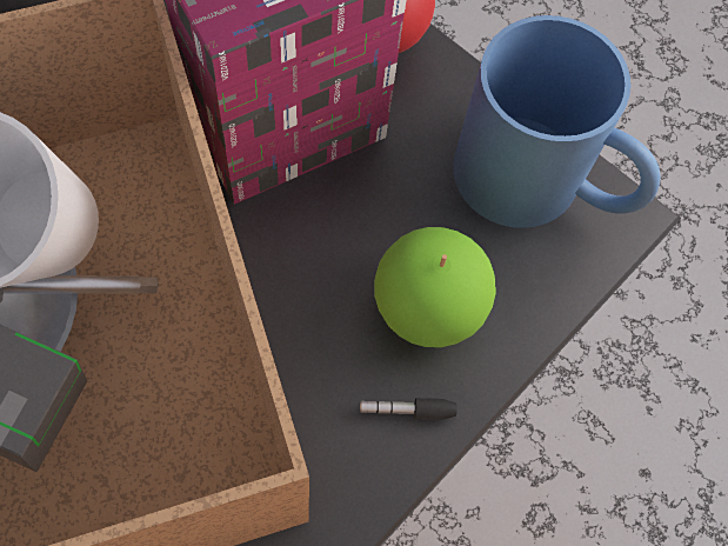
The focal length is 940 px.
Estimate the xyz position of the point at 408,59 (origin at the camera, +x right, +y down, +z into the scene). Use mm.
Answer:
(28, -136, 600)

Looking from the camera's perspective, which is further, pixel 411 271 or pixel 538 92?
pixel 538 92

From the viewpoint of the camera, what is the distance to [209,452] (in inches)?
19.36

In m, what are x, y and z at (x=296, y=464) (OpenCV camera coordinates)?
(-0.027, 0.076, 0.375)

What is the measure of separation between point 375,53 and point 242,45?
88 mm

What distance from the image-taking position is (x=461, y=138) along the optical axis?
0.540 m

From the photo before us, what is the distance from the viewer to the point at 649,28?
1714mm

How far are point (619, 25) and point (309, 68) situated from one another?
54.43 inches

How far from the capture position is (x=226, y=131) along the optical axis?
0.479 meters

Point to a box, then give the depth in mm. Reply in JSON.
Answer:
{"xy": [286, 66], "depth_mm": 456}

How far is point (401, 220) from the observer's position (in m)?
0.555

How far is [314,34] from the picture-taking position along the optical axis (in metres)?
0.445

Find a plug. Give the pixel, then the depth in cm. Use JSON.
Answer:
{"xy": [415, 408], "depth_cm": 50.2}

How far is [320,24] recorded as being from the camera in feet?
1.442

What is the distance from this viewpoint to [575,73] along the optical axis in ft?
1.729

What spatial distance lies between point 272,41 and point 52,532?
0.268 metres

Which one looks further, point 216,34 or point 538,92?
point 538,92

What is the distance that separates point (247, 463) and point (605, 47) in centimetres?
28.7
